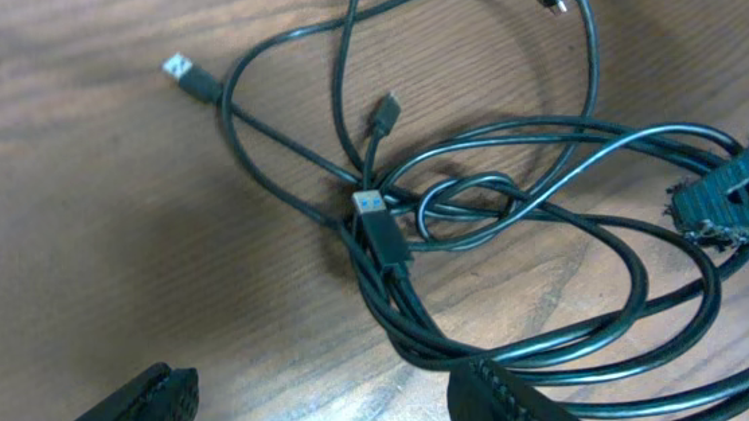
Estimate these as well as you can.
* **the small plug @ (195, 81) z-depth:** 223 mm
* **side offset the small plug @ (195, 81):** left 65 mm
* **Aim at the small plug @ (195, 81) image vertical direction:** up
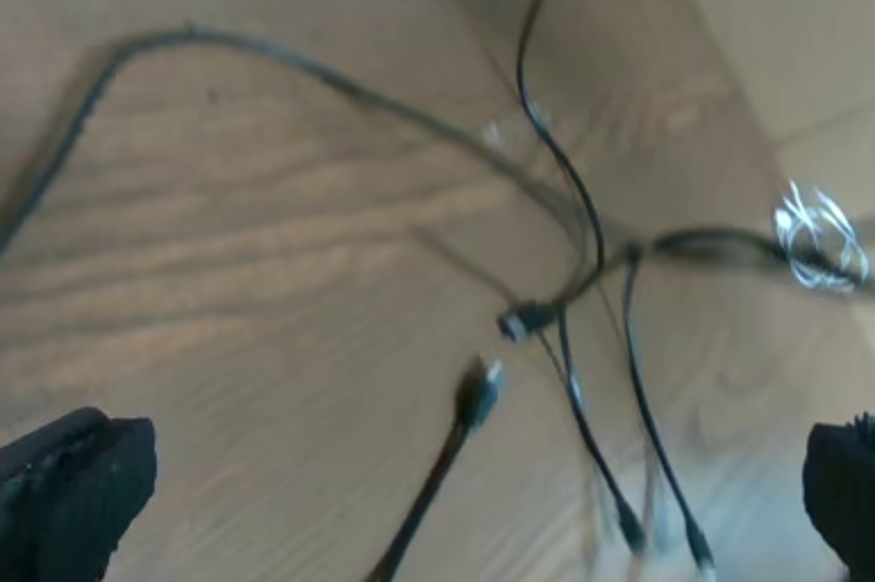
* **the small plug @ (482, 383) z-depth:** 366 mm
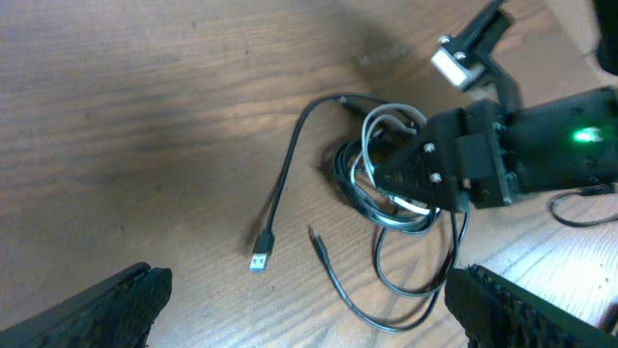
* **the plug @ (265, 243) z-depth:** 247 mm
